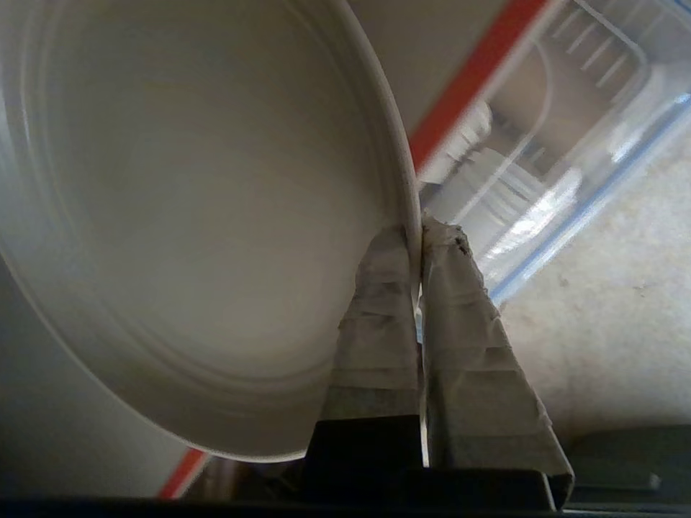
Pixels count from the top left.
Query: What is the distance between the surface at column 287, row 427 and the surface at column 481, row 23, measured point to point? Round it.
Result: Around 15 cm.
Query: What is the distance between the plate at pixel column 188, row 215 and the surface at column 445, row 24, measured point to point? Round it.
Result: Around 12 cm.
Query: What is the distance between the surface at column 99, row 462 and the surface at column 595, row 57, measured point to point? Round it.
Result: Around 40 cm.
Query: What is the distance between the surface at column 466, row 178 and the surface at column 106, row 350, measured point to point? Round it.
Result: Around 27 cm.
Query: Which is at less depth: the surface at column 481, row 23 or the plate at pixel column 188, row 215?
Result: The surface at column 481, row 23 is nearer.
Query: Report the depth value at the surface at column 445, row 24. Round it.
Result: Maybe 12 cm.
